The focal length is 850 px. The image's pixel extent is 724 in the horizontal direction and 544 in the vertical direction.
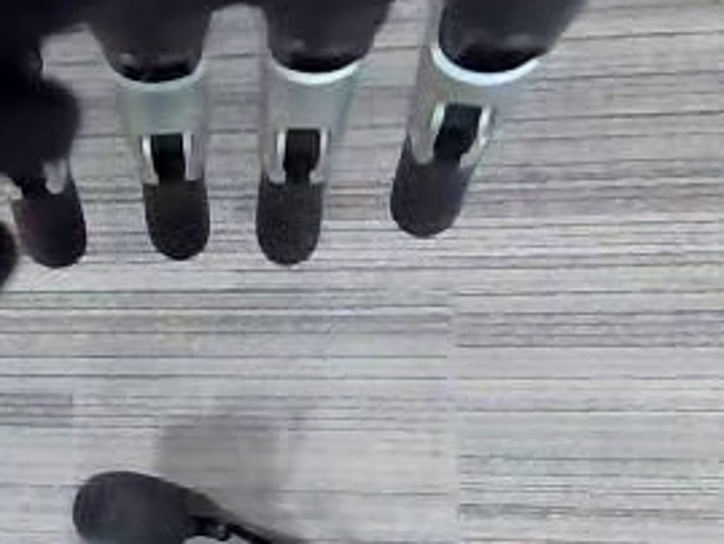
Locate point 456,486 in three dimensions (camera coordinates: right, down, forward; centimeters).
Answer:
(6.4, 14.8, 60.3)

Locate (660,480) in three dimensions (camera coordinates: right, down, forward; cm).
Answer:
(19.3, 14.1, 61.2)

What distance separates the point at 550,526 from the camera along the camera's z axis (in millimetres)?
600

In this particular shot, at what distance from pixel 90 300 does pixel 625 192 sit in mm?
387

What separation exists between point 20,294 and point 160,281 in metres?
0.110

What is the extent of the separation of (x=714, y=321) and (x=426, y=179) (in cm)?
49.4

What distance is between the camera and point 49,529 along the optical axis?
1.880 ft

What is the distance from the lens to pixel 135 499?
0.549 meters

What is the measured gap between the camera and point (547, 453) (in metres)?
0.613

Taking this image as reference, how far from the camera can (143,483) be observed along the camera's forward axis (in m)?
0.562

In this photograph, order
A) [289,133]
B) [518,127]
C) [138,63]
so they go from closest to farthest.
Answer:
1. [138,63]
2. [289,133]
3. [518,127]

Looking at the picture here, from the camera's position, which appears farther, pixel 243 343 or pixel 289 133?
pixel 243 343

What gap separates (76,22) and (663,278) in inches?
24.33

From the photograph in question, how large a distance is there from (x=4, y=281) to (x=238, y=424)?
545 millimetres

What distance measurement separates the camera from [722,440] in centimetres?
62.2

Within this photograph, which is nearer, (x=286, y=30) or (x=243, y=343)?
(x=286, y=30)

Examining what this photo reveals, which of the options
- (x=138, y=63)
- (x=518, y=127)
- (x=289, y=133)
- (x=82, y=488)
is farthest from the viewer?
(x=518, y=127)

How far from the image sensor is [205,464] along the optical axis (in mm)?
594

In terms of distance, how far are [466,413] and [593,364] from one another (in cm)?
8.9

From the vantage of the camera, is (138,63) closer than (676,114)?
Yes

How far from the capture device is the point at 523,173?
66.4cm

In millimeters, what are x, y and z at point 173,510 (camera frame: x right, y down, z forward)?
(-125, 162, 556)

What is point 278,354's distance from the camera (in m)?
0.620
